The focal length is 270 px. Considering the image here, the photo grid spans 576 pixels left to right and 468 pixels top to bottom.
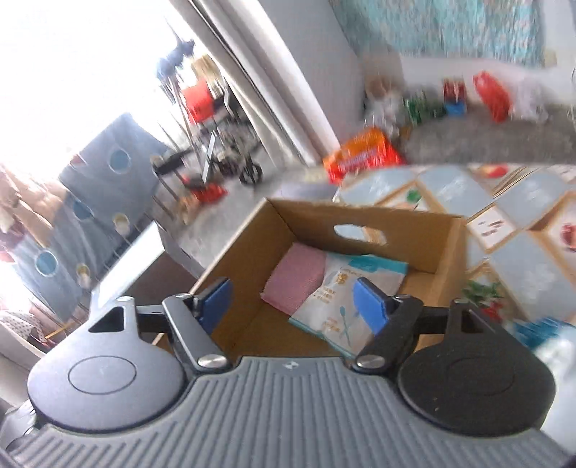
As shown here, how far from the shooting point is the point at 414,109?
1420mm

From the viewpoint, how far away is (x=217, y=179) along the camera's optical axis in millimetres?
1982

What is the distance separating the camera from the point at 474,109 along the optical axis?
1257 mm

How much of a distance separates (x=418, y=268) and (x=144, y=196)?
234.8 centimetres

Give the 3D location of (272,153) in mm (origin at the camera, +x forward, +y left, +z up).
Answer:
(1713, 126, 453)

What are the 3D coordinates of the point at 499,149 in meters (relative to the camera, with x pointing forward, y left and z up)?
(0.979, -0.998, 0.356)

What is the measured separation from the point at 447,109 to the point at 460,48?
16.25 inches

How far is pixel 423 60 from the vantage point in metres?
1.292

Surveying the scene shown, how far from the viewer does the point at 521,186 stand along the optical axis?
1.091 feet

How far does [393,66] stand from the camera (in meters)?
1.437

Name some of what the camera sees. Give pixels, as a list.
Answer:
- open cardboard box (446, 252)

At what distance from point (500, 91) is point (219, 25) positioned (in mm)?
1560

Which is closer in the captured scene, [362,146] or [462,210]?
[462,210]

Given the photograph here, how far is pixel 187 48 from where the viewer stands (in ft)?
5.262

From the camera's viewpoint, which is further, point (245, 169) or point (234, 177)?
point (234, 177)

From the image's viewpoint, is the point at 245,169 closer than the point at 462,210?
No

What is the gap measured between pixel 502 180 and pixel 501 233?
0.122 meters

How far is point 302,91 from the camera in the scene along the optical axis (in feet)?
4.390
